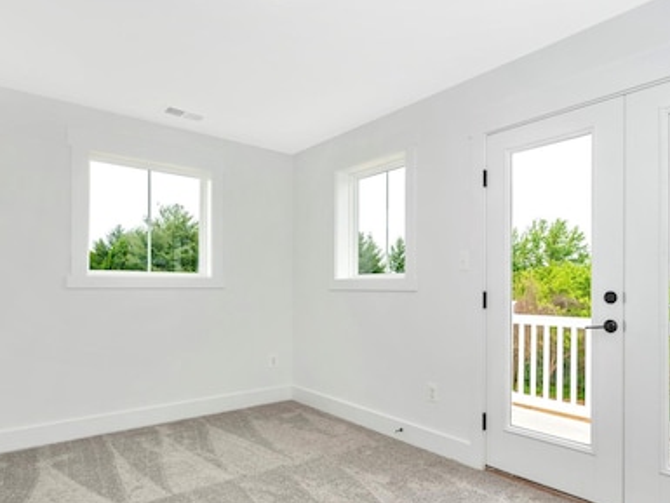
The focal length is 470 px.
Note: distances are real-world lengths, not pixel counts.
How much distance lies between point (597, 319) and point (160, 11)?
266 centimetres

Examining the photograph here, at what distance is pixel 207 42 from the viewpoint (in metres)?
2.87

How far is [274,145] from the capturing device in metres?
4.74

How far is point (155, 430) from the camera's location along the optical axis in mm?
3902

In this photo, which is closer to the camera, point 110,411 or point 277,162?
point 110,411

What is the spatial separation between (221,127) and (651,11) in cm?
330

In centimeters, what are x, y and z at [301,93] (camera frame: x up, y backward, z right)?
(109, -347, -19)

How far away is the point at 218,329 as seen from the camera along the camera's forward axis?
4.47 meters

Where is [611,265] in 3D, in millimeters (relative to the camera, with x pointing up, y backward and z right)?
(-66, -2155, 1379)

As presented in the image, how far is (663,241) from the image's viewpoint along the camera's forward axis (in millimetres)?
1955

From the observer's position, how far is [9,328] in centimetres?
366

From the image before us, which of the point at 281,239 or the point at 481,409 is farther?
the point at 281,239

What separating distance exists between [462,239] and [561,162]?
0.80 m

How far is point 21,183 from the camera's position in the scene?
3.76 meters

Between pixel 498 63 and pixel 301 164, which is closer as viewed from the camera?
pixel 498 63

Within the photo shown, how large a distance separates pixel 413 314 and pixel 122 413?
2.40m

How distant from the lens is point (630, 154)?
6.91 ft

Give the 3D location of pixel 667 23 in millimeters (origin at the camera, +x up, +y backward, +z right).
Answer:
(1045, -2005, 1522)

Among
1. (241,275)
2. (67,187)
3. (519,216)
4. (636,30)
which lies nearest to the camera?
(636,30)

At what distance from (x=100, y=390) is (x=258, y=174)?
2243 millimetres

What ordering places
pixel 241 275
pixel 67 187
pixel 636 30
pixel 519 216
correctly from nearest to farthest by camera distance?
pixel 636 30 → pixel 519 216 → pixel 67 187 → pixel 241 275

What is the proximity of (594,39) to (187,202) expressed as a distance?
11.4ft

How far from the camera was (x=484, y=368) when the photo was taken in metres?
2.79
